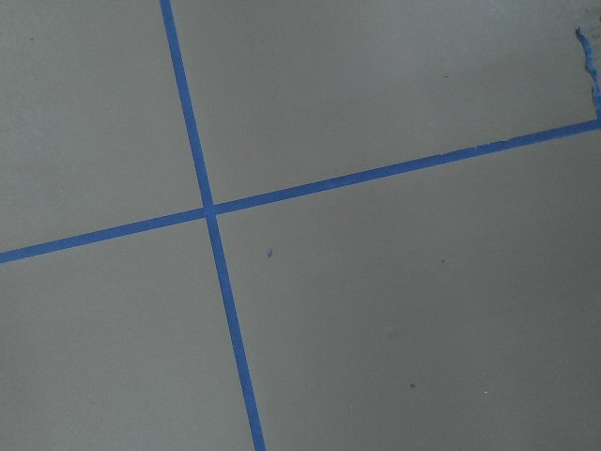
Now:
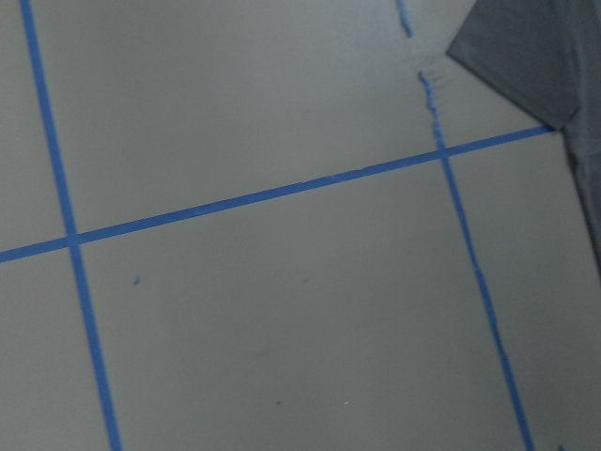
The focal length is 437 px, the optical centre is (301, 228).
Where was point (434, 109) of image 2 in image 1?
[594, 71]
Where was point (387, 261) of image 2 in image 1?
[534, 243]
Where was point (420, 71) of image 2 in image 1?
[578, 28]
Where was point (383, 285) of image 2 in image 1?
[529, 269]
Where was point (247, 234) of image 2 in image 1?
[381, 209]
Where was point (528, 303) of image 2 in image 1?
out of view
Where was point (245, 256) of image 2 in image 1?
[378, 232]
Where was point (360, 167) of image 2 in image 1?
[506, 138]
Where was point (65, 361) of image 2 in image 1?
[202, 329]
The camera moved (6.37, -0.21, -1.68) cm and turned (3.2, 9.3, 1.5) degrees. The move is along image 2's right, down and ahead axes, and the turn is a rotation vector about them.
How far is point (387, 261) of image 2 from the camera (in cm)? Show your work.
Same point in image 1: (534, 243)
Lens distortion: small
Corrected for the turn = (534, 243) rotated by (-3.2, -9.3, -1.5) degrees = (451, 261)
Disparity in x = 451 - 387 = 64 px
Pixels from centre = 451 - 301 = 150 px
Depth = (focal length * move right - pixels from centre * move ahead) / disparity = (437 * 6.37 - 150 * (-1.68)) / 64 = (2783.69 - (-252)) / 64 = 3035.69 / 64 = 47.4 cm
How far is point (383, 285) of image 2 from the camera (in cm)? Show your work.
Same point in image 1: (529, 269)
Lens distortion: small
Corrected for the turn = (529, 269) rotated by (-3.2, -9.3, -1.5) degrees = (447, 285)
Disparity in x = 447 - 383 = 64 px
Pixels from centre = 447 - 301 = 146 px
Depth = (focal length * move right - pixels from centre * move ahead) / disparity = (437 * 6.37 - 146 * (-1.68)) / 64 = (2783.69 - (-245.28)) / 64 = 3028.97 / 64 = 47.3 cm
